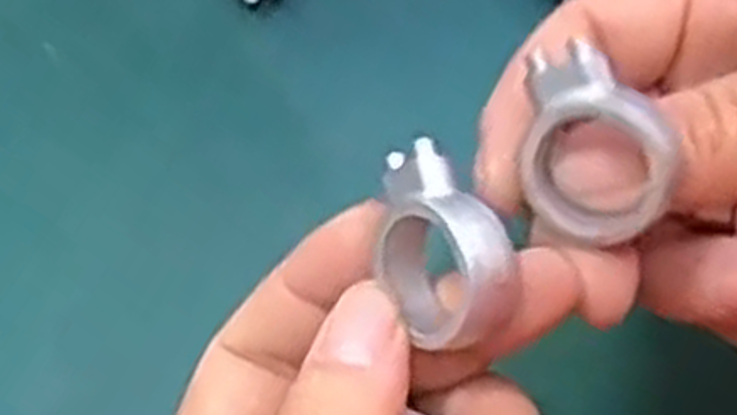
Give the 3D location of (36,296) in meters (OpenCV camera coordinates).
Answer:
(-0.080, 0.021, 0.313)

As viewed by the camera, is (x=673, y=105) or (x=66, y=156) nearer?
(x=673, y=105)

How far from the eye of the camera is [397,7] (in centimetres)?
33.7

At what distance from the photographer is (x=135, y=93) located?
1.062ft

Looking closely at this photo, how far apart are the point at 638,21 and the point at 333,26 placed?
11.1cm

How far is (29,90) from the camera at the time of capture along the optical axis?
1.067 feet

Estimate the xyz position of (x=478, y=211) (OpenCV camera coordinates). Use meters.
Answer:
(0.018, 0.001, 0.214)

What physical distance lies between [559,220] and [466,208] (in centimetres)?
1.9

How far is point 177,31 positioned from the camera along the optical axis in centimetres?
33.0

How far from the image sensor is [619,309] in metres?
0.222

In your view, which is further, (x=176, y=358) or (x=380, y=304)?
(x=176, y=358)

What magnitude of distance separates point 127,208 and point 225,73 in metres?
0.042

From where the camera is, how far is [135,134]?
1.051 feet

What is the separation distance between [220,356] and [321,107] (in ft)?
0.328

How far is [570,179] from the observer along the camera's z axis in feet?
0.742

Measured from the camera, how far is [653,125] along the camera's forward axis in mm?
214

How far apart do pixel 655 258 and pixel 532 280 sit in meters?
0.035

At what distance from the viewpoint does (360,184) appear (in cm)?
31.6

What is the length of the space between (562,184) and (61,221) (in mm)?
141

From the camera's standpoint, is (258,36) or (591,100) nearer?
(591,100)

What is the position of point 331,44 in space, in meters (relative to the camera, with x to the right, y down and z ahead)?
(-0.009, -0.041, 0.330)
